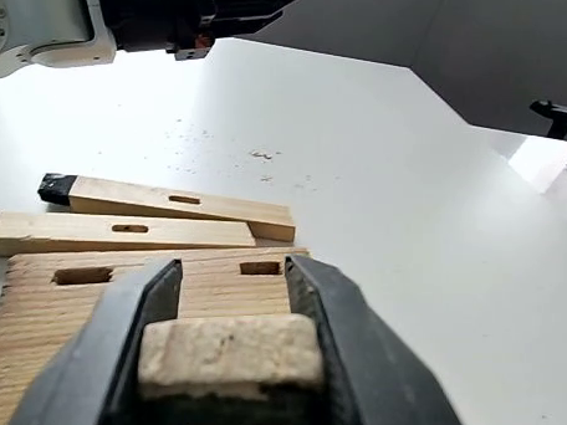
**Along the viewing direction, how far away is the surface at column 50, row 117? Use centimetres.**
43.8 centimetres.

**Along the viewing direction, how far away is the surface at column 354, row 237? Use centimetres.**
39.9 centimetres.

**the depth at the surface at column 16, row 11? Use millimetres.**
233 millimetres.

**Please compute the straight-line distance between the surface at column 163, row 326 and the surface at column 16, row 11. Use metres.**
0.266 metres.

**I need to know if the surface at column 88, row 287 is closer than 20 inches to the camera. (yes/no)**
Yes.

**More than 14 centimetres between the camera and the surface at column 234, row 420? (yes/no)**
No.

